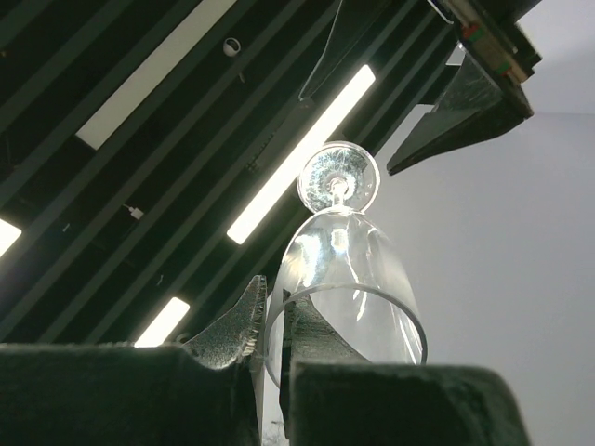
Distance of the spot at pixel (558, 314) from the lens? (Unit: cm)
55.5 cm.
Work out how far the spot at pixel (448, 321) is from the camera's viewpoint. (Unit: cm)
64.2 cm.
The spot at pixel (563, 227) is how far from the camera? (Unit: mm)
609 mm.
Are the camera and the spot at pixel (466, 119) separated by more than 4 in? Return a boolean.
True
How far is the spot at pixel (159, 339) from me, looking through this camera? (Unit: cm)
167.3 cm.
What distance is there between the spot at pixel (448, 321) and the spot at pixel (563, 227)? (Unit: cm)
25.2 cm.
